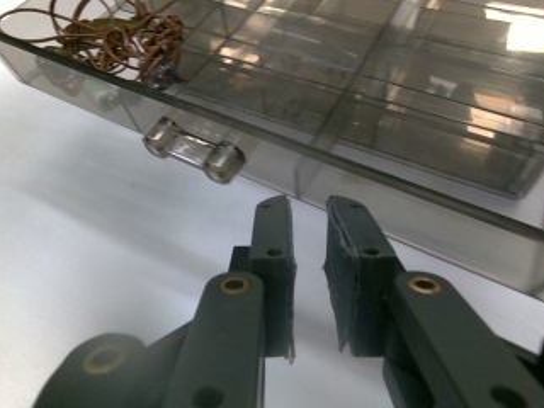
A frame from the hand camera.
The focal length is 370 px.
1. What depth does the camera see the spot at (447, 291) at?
6.7 cm.
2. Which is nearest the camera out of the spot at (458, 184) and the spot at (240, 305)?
The spot at (240, 305).
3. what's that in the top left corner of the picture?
it's a tangled bundle of thin brown cord or wire.
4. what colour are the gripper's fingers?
they're a dark grey, almost black.
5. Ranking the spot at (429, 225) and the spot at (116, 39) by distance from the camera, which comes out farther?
The spot at (116, 39).
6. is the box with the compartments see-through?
yes, it's made of clear plastic you can see through.
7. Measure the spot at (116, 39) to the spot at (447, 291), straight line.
16.8 cm.
